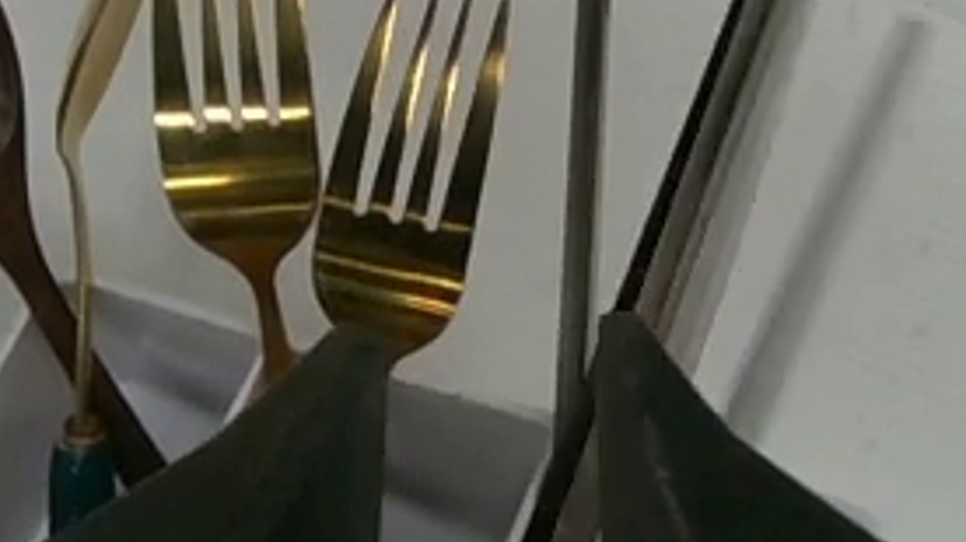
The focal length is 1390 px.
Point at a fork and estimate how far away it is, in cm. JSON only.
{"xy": [239, 162], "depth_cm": 20.4}
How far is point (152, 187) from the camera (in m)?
0.335
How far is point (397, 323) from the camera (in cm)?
21.0
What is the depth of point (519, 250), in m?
0.336
